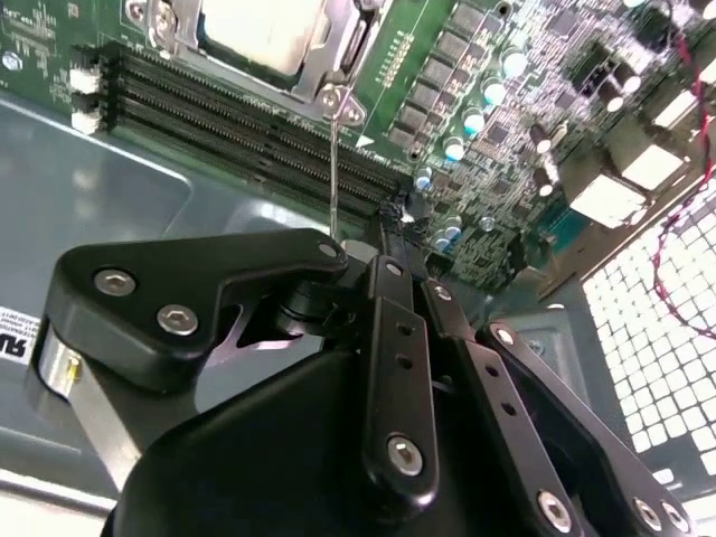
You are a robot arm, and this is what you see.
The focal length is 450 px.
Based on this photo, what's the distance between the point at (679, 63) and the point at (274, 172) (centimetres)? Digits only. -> 16.9
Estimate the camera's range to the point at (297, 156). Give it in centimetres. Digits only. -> 20.7
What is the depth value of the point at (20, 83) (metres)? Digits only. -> 0.202
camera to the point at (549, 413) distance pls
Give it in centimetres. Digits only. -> 9.8
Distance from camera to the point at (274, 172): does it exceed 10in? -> No
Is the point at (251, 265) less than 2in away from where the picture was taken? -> No
